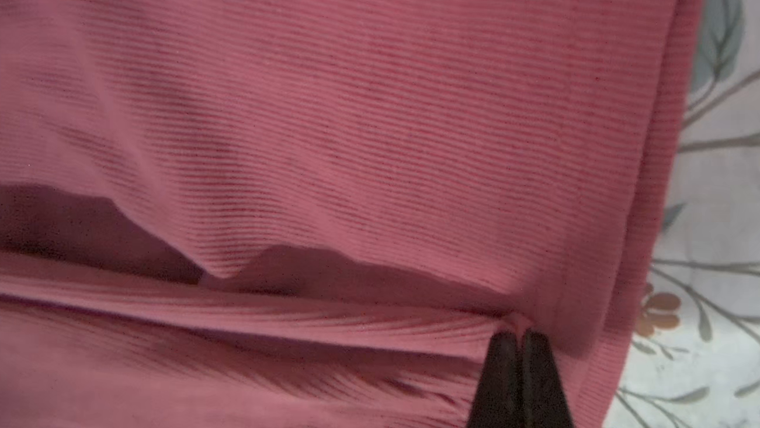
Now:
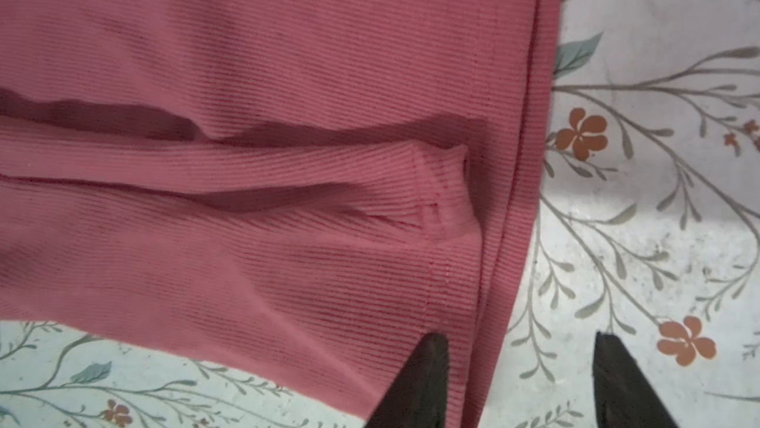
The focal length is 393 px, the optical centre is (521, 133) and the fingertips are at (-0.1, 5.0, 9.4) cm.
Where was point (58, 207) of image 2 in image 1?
[20, 333]
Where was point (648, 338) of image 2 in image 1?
out of view
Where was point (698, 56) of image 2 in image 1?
out of view
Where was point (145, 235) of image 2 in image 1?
[136, 378]
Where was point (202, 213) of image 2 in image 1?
[211, 357]
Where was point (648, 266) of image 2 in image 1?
out of view
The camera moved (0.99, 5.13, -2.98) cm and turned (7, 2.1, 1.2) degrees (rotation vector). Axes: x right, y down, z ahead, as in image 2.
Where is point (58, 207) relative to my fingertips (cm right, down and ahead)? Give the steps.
Same point in image 1: (20, 333)
Lens distortion: small
Without the rotation = (20, 333) rotated by (-7, -2.1, -1.2) degrees = (-57, 423)
Shift in y = 423 - 207 = 216 px
Pixels from centre = 423 - 133 = 290 px
Depth = (focal length * move down - pixels from centre * move ahead) / shift = (393 * 5.13 - 290 * (-2.98)) / 216 = (2016.09 - (-864.2)) / 216 = 2880.29 / 216 = 13.3 cm
Right of the camera: about -15.8 cm
Down from the camera: about 2.4 cm
Offset = (right, down, depth) - fingertips = (-15.8, 2.4, 13.3) - (-0.1, 5.0, 9.4) = (-15.7, -2.6, 3.9) cm
If I closed now, would that point be between the fingertips? no
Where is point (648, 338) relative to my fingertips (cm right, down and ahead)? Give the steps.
Same point in image 1: out of view, so can't triangulate
Depth: about 13.5 cm
Right of the camera: about 4.4 cm
Down from the camera: about 6.6 cm
Offset = (right, down, depth) - fingertips = (4.4, 6.6, 13.5) - (-0.1, 5.0, 9.4) = (4.5, 1.6, 4.1) cm
If I closed now, would that point be between the fingertips? no
